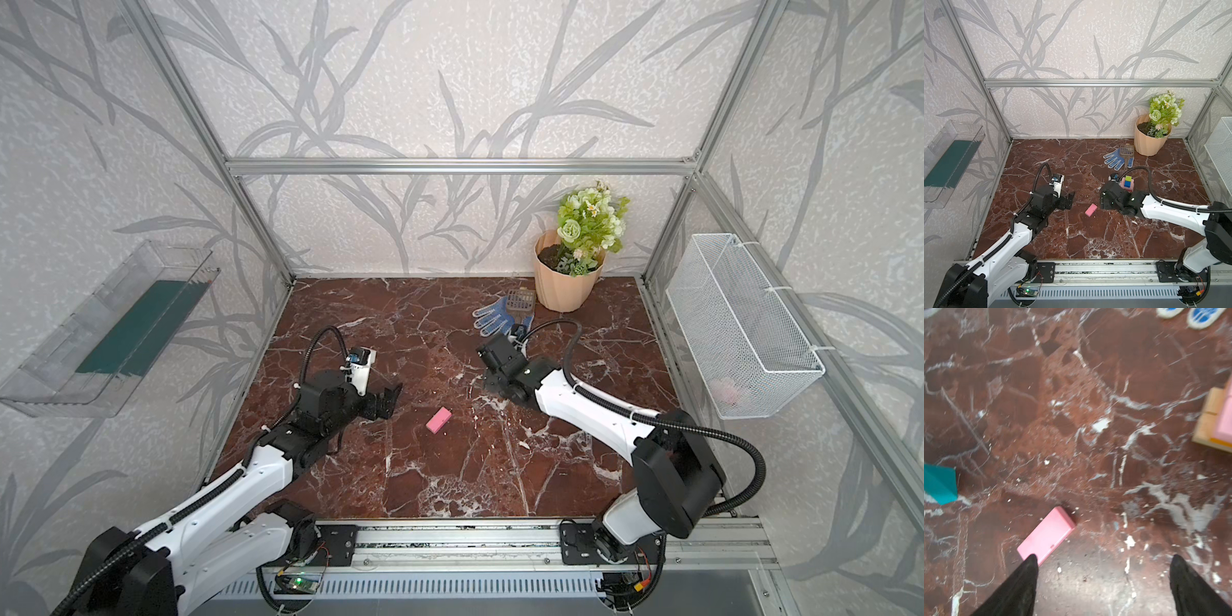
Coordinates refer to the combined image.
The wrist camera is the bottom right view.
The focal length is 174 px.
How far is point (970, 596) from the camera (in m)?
0.207
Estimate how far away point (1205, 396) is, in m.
0.186
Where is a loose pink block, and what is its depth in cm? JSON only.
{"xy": [1047, 536], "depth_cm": 18.4}
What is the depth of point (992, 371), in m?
0.251
